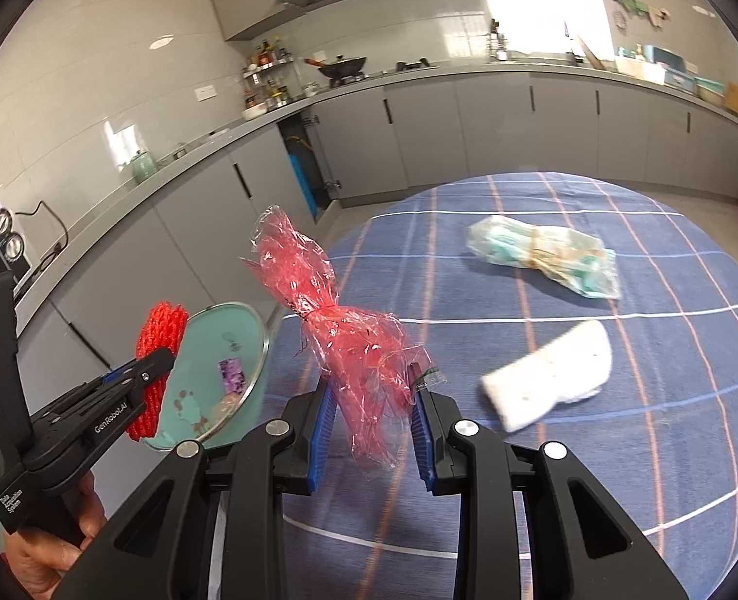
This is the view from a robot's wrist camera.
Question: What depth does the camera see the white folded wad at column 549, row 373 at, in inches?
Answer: 6.6

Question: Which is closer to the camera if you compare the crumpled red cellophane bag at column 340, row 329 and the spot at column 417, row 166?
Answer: crumpled red cellophane bag at column 340, row 329

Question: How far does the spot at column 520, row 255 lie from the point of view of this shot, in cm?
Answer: 25.7

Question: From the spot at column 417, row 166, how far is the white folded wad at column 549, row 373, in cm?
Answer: 169.9

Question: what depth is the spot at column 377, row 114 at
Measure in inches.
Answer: 56.9

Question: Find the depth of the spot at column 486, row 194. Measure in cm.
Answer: 39.0

